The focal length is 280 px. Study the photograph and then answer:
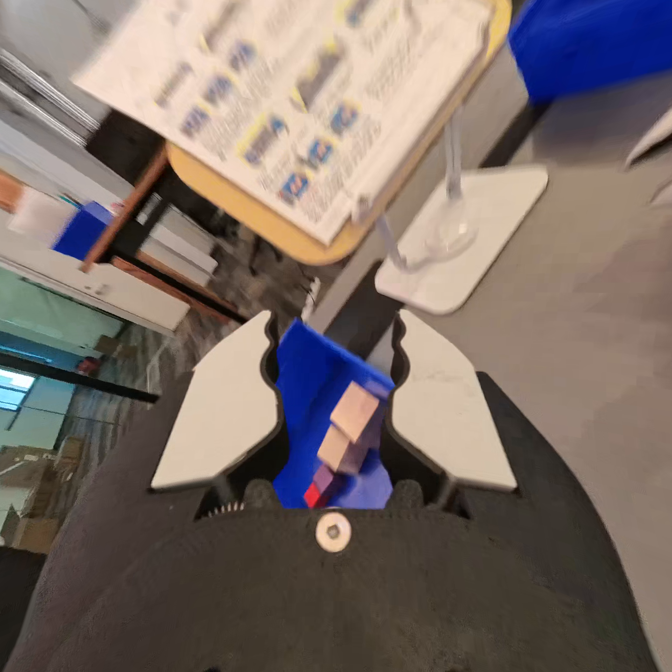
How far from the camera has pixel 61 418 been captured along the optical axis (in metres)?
4.673

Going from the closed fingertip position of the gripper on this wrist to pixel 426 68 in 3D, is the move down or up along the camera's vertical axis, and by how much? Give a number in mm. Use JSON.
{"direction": "up", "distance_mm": 253}

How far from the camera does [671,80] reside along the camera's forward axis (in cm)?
30.6

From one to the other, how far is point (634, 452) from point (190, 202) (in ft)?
9.136

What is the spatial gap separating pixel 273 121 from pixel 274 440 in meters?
0.336

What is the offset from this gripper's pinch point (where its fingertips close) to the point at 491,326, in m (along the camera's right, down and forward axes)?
(0.175, 0.000, 0.173)

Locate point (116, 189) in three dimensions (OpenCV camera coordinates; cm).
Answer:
(-253.8, -168.6, 325.3)

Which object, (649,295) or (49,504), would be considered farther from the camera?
(49,504)

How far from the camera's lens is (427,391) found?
0.270ft

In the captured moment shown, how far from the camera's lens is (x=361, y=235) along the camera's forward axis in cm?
28.1

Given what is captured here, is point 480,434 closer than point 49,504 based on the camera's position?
Yes

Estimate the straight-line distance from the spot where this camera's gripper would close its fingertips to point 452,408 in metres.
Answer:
0.079

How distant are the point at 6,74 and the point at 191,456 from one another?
4675 mm

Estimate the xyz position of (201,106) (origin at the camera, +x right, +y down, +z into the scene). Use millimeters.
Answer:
(-143, -244, 300)

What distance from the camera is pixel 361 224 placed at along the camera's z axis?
281 millimetres

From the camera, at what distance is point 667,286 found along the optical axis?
0.234 meters

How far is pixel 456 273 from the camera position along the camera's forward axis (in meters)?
0.372

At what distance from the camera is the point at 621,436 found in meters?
0.214

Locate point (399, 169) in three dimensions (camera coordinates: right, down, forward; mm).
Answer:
(60, -157, 267)

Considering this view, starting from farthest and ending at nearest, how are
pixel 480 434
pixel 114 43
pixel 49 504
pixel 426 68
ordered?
pixel 49 504
pixel 114 43
pixel 426 68
pixel 480 434

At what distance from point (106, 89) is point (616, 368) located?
2.036 feet

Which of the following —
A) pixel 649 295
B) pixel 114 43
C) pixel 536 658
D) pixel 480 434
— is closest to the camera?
pixel 536 658

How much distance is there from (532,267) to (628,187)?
111mm

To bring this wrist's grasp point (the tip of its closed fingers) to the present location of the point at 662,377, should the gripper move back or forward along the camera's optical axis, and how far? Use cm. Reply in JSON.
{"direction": "forward", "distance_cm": 7.1}

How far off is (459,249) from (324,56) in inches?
10.33

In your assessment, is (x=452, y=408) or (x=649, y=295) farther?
(x=649, y=295)

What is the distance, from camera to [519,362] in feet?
0.921
